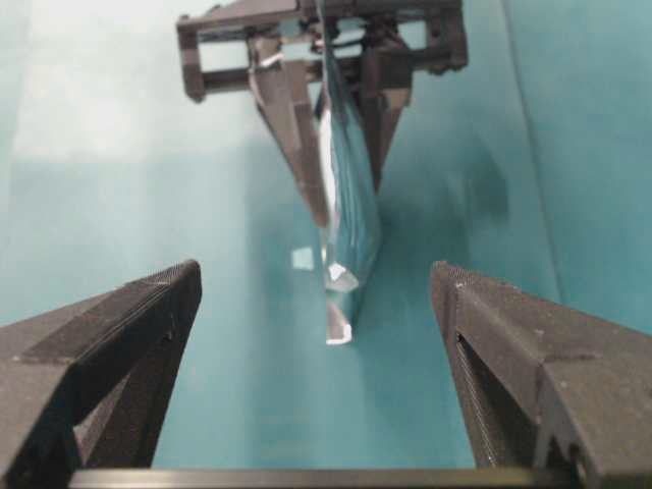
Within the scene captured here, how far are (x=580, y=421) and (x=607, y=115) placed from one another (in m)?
0.42

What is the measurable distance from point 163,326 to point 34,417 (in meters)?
0.05

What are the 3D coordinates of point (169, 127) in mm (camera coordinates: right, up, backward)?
(-103, 85, -447)

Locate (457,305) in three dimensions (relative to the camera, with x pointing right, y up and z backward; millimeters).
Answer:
(27, -10, -130)

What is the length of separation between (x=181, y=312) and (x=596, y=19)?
1.443 feet

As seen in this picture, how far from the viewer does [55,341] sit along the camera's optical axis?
0.10 meters

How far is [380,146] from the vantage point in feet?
1.15

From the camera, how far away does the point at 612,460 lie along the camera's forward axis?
0.253 ft

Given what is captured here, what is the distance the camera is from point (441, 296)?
0.14 m

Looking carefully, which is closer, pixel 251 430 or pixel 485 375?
pixel 485 375

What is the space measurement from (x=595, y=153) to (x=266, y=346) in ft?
0.82

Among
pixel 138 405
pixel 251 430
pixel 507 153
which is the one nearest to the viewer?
pixel 138 405

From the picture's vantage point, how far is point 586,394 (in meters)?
0.08

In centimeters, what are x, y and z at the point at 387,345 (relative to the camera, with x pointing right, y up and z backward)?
(3.9, -5.5, -39.7)

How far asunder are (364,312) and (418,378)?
5.1cm

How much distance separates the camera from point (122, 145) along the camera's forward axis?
0.44m

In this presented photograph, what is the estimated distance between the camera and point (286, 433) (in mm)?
380

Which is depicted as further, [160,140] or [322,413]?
[160,140]

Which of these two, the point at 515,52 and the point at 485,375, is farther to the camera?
the point at 515,52

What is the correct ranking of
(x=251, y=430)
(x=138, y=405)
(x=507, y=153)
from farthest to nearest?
(x=507, y=153)
(x=251, y=430)
(x=138, y=405)

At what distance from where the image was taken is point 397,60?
33.6 cm

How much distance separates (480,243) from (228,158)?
173mm

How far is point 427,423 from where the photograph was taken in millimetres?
382
